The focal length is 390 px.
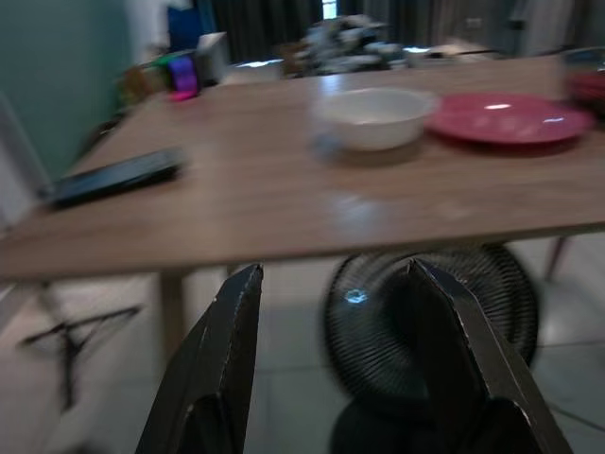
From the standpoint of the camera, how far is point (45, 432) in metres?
0.93

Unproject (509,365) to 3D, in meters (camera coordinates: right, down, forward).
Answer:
(0.036, 0.024, 0.069)

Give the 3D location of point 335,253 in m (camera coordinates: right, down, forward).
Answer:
(0.026, 0.022, 0.337)

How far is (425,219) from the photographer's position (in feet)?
1.18

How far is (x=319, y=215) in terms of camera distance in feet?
1.25

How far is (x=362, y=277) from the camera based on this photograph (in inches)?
23.44

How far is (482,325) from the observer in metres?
0.07

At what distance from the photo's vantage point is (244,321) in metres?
0.08

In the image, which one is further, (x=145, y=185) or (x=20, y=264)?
(x=145, y=185)

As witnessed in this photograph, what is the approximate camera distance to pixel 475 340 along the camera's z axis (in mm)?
73

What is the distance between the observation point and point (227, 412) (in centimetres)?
6.8

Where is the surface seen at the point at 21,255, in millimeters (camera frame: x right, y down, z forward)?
(-269, 27, 371)

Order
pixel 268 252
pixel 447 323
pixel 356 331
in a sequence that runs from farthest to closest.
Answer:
pixel 356 331, pixel 268 252, pixel 447 323

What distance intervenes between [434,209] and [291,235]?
13.9 cm

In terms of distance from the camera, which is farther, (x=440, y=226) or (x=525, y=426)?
(x=440, y=226)

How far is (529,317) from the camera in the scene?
581mm

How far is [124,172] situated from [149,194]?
0.06 m

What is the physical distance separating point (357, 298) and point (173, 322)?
10.46 inches

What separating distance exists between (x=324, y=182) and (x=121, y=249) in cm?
21.9

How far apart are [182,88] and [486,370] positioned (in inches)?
34.09

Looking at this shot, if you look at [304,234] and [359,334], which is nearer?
[304,234]

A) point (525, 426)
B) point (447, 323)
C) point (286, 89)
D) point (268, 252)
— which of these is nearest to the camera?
point (525, 426)

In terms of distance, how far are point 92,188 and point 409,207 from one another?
0.35 m
